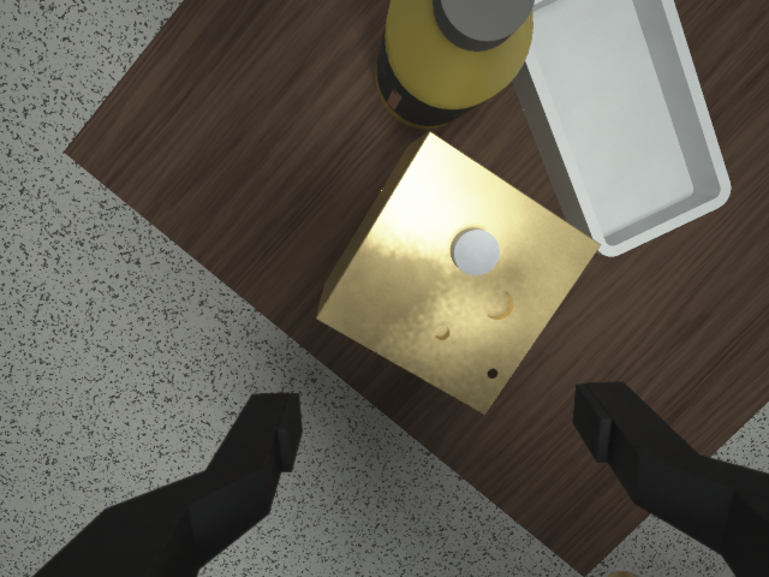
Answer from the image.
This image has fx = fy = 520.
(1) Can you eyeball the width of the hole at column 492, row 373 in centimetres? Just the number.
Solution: 0.5
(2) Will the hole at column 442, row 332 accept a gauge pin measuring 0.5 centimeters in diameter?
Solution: Yes.
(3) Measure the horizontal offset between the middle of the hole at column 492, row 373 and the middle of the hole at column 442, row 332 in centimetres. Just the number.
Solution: 3.1
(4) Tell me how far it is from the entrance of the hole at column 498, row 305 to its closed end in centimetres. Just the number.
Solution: 0.6
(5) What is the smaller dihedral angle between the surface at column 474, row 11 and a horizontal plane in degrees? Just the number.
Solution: 0
